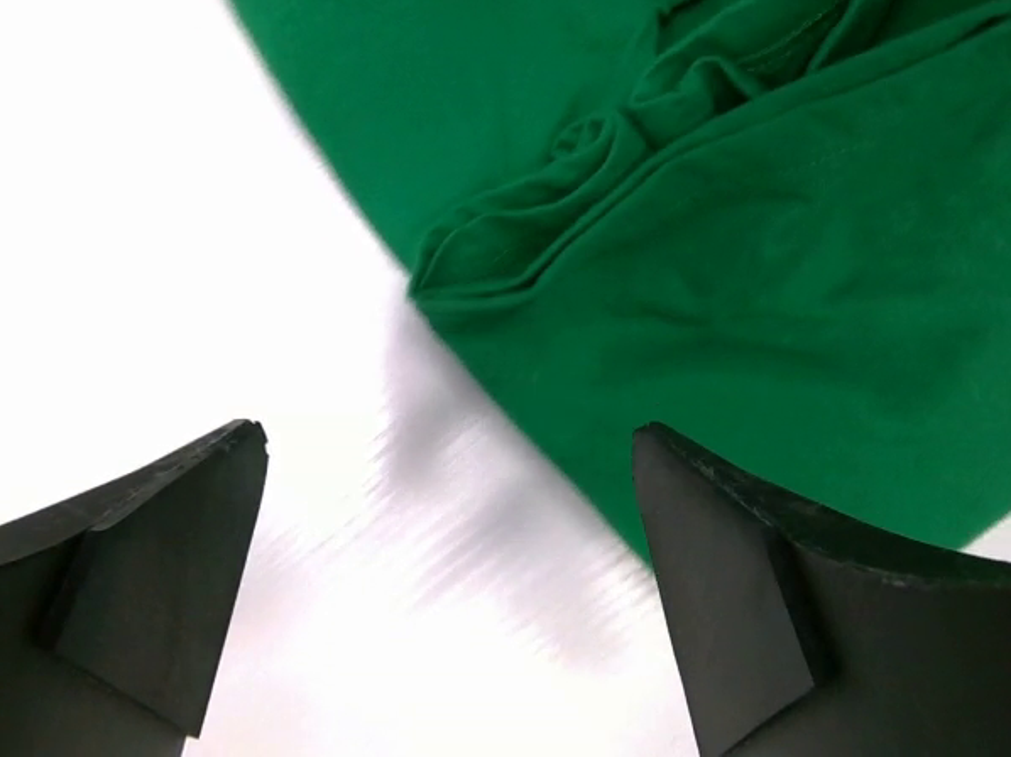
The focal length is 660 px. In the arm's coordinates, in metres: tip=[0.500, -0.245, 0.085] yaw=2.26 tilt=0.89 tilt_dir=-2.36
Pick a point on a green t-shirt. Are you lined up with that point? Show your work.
Green t-shirt: pixel (741, 234)
Spot straight below the gripper: (480, 410)
Gap right in the picture: about 0.078 m
Gap up in the picture: about 0.052 m
Picture right, in the arm's axes = (cos(yaw), sin(yaw)) = (cos(2.26), sin(2.26)) = (-0.636, 0.772)
Picture up, in the arm's axes = (-sin(yaw), cos(yaw)) = (-0.772, -0.636)
Move = gap right * picture right + gap up * picture up = 0.078 * (-0.636, 0.772) + 0.052 * (-0.772, -0.636) = (-0.090, 0.027) m
New position = tip + move = (0.500, -0.245) + (-0.090, 0.027) = (0.410, -0.218) m
Length of the move = sqrt((-0.090)^2 + 0.027^2) = 0.094 m
Lined up (within 0.02 m)? 0.094 >= 0.02, so no
